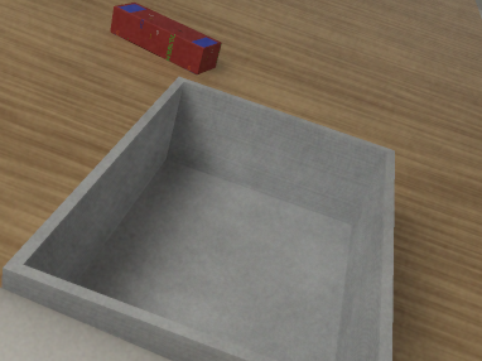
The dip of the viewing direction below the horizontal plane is 30°.
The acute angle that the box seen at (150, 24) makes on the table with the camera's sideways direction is 30°.
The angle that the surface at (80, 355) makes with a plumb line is 77°.
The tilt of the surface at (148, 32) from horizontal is 90°.
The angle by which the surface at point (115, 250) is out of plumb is 90°.
